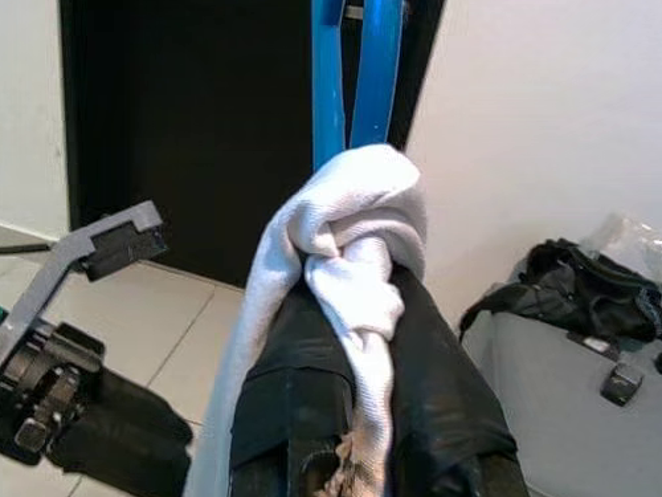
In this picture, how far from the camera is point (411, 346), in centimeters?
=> The depth is 7.2cm.
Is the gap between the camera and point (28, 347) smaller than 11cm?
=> No
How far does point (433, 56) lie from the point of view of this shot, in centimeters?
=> Looks like 102.5cm.
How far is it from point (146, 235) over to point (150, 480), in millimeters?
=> Roughly 125mm in a straight line.
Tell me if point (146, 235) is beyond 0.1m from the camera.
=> Yes
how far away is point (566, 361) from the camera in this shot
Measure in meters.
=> It's roughly 0.970m from the lens.
